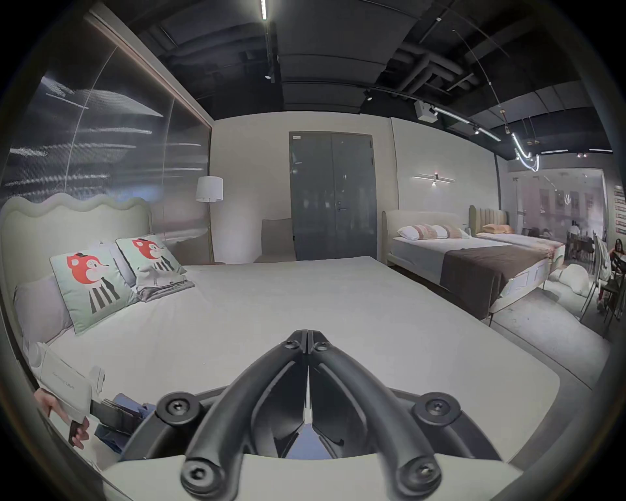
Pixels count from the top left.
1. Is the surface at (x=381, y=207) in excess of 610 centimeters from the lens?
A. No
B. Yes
A
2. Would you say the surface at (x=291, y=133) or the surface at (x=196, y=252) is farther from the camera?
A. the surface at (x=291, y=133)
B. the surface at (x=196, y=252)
A
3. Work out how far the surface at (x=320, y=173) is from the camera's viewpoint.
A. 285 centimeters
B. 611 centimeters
A
